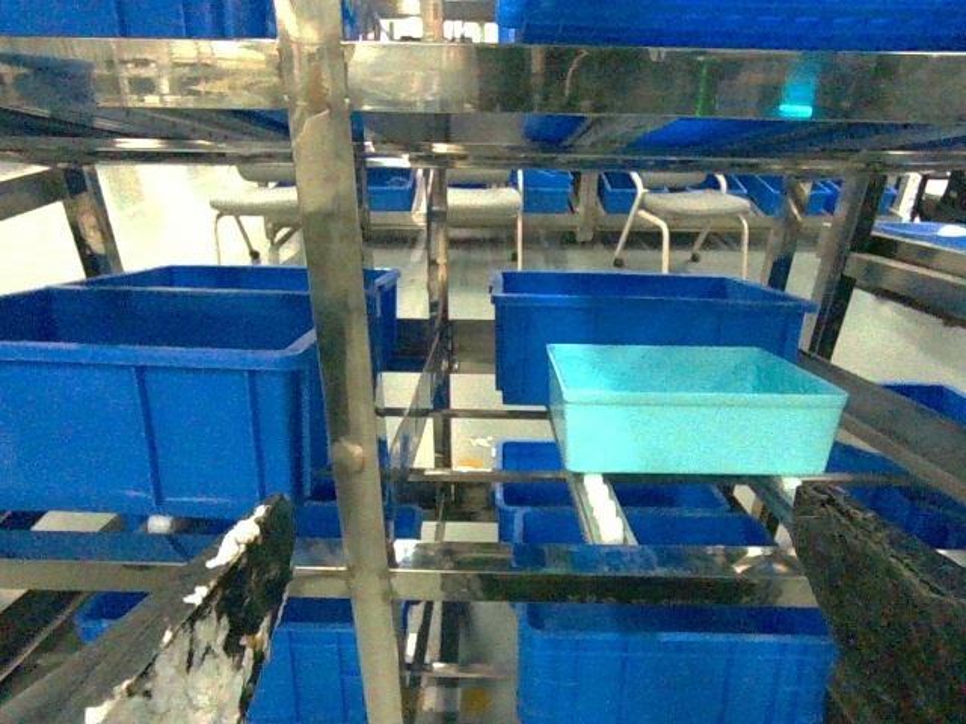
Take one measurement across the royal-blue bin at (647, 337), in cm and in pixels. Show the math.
Real span ≈ 45.1 cm
Edge pixels: (497, 337), (799, 337)
Span in the image = 799 − 497 = 302 px
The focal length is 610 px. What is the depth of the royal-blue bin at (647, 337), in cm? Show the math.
Distance = focal length × real span ÷ span in the image = 610 × 45.1 ÷ 302 = 91.1 cm
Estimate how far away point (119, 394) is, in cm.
53.5
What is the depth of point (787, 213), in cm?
111.6
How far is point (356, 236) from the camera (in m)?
0.387
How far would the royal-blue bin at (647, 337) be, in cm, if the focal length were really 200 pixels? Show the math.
Distance = focal length × real span ÷ span in the image = 200 × 45.1 ÷ 302 = 29.9 cm
